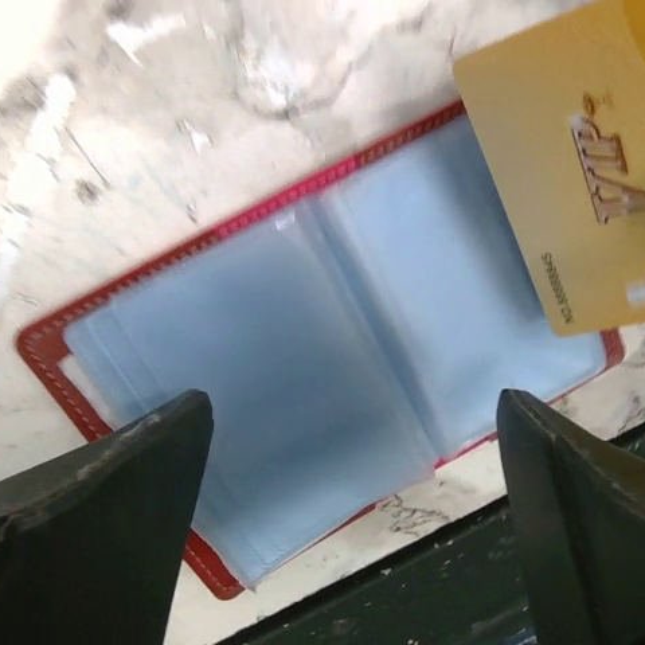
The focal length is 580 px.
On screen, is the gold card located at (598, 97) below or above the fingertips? Above.
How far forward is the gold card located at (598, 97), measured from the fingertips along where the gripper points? 4.3 cm.
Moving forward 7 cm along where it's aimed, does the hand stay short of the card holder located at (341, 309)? No.
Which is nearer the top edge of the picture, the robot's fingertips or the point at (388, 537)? The robot's fingertips.
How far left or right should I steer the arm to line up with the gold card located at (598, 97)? 5.6 cm to the right.
